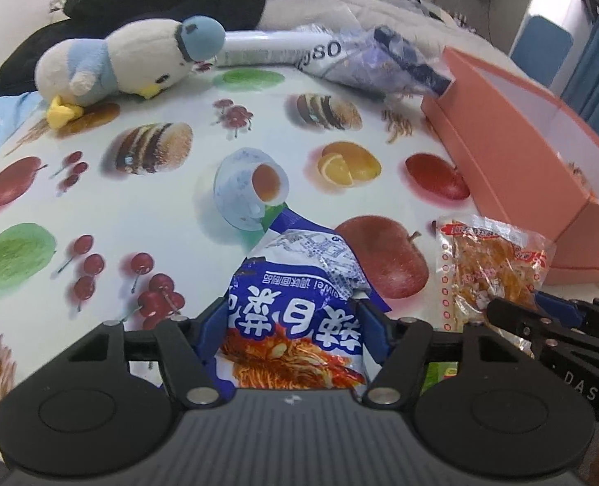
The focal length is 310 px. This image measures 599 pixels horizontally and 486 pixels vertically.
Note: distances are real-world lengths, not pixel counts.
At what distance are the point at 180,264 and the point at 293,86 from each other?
31.5cm

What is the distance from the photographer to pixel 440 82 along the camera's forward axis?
0.33 m

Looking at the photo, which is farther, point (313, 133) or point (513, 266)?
point (313, 133)

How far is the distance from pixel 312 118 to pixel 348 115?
0.172 feet

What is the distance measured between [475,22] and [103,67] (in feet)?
7.34

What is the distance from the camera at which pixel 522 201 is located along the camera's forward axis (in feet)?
0.75

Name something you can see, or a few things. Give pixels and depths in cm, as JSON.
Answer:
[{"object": "white tube", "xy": [278, 47], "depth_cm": 40.9}, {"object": "plush bird", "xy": [130, 62], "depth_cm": 27.4}, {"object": "crumpled wrapper", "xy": [376, 62], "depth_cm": 33.6}, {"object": "fruit-print tablecloth", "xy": [130, 230], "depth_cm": 21.7}, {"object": "small jelly cup", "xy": [251, 189], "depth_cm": 26.5}, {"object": "blue snack bag", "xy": [294, 287], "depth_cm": 13.7}]

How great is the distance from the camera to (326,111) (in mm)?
366

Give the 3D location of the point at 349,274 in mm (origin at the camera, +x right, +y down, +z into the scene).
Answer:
(24, 15, 149)

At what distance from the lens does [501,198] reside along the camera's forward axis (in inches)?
10.23

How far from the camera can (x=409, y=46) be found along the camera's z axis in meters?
0.35

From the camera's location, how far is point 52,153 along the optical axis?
0.26m

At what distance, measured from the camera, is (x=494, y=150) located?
0.27 metres

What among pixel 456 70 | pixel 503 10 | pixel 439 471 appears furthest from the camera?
pixel 503 10

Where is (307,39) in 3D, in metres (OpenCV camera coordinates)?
(0.014, -0.325, 0.413)

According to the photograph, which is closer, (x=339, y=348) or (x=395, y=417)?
(x=395, y=417)

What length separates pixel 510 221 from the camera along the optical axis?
24.6 centimetres

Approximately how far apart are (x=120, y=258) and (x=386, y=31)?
42.4 cm
